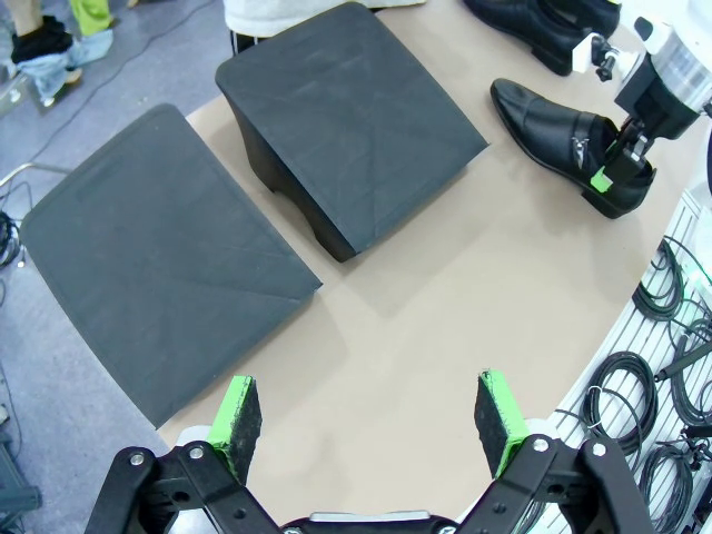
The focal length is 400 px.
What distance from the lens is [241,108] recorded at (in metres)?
0.38

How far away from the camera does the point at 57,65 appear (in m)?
1.39

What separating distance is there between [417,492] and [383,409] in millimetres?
101

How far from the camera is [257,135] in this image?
389mm

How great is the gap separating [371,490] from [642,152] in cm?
45.8

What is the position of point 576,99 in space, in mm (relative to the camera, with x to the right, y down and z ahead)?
(380, -291, 571)

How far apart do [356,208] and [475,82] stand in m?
0.33

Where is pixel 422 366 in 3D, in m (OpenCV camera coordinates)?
(0.073, 0.105, 0.424)

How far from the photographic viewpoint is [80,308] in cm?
31.4

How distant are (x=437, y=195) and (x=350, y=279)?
0.15 meters

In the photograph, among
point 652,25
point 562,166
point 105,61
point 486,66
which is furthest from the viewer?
point 105,61

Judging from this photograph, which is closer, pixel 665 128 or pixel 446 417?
pixel 665 128

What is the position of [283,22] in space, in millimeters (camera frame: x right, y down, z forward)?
(-108, -375, 524)

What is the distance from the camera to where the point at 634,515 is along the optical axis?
0.200 feet

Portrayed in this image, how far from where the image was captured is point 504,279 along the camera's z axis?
1.514ft

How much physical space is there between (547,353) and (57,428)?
1.59 m

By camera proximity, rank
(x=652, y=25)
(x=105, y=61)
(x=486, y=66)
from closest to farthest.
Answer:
1. (x=652, y=25)
2. (x=486, y=66)
3. (x=105, y=61)

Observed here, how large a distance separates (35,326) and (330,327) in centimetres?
149.1

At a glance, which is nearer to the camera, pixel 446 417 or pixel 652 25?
pixel 652 25

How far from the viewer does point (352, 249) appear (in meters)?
0.40

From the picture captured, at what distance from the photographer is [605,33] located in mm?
583

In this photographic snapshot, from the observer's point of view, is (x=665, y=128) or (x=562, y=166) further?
(x=562, y=166)

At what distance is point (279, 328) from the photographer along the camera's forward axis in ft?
1.39
